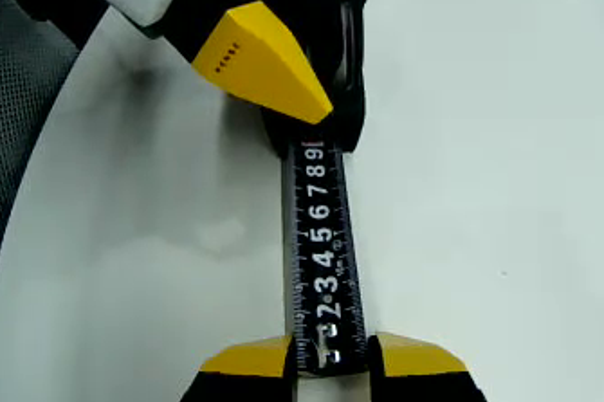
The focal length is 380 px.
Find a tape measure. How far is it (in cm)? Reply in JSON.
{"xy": [329, 328], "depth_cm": 11.4}
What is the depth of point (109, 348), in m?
0.121
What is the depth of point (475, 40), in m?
0.225
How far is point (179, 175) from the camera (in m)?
0.171
